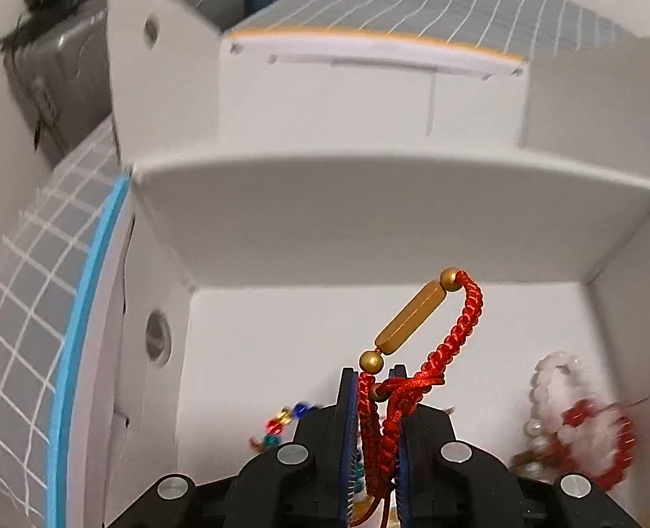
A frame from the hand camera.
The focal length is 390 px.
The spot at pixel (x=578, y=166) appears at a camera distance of 180mm.
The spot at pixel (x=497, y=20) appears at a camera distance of 636mm.
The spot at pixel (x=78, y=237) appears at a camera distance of 290mm.
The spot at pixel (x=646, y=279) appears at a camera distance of 196mm.
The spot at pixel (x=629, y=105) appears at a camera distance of 204mm.
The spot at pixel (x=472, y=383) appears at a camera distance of 228mm.
